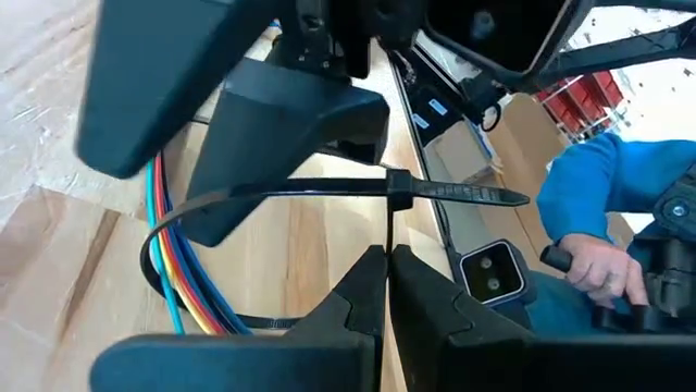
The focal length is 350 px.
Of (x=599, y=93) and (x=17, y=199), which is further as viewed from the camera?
(x=599, y=93)

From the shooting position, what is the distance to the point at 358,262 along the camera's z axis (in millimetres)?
90

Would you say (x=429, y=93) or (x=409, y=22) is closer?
(x=409, y=22)

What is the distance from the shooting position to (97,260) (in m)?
0.123

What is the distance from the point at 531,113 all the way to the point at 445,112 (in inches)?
99.47

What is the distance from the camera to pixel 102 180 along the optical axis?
0.139m

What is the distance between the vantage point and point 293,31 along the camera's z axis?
12.0cm

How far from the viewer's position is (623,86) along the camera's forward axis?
3577 millimetres

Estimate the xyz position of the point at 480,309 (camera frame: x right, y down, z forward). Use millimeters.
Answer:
(24, 21, 65)

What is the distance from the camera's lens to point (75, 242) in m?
0.122

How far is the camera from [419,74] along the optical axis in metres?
0.620

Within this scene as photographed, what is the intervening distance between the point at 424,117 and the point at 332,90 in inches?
23.05

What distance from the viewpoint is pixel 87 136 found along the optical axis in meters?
0.063

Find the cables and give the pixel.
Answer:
(163, 256)

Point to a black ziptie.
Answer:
(399, 187)

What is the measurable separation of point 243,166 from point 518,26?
9.6 cm

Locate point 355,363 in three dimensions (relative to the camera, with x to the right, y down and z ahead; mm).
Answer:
(0, 16, 35)

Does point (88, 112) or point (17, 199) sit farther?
point (17, 199)

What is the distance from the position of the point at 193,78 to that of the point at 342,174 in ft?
0.662
